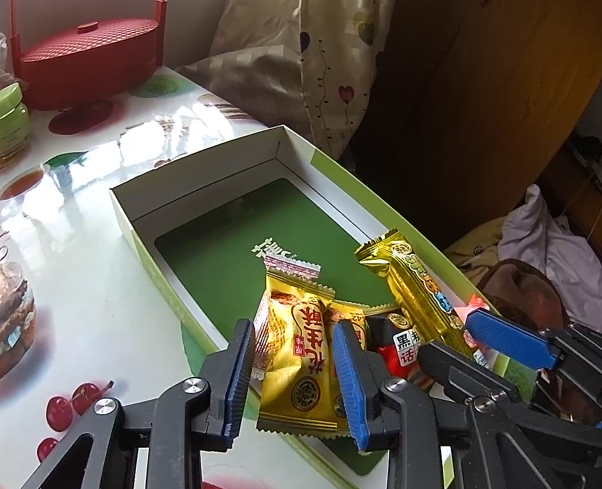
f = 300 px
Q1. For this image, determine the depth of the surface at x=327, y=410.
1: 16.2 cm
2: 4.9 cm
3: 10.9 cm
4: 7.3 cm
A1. 3

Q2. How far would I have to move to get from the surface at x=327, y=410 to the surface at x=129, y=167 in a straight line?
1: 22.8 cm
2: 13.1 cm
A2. 1

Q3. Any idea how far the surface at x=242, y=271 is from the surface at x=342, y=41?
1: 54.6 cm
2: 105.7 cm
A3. 1

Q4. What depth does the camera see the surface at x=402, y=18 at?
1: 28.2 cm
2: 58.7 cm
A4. 2

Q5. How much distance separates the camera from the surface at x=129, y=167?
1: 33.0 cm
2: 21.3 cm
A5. 2

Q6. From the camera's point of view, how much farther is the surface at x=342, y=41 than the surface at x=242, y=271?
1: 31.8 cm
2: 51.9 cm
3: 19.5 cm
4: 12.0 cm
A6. 1

